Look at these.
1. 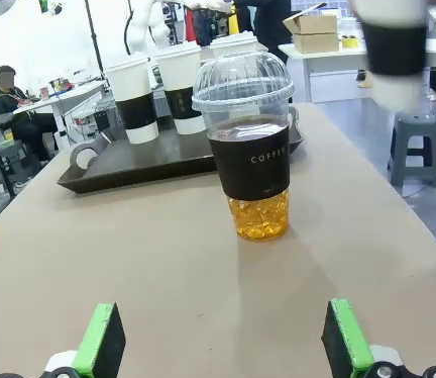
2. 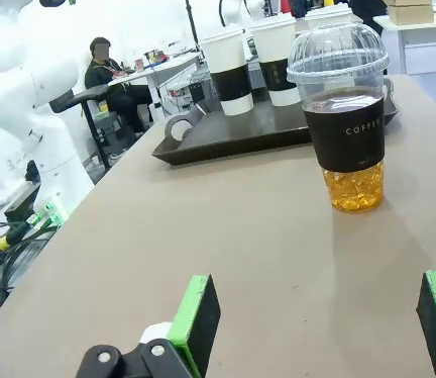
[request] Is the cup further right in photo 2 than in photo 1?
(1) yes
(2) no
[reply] 1
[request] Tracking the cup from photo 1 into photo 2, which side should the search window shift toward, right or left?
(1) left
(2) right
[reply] 2
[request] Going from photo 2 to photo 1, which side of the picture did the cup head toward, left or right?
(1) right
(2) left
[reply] 2
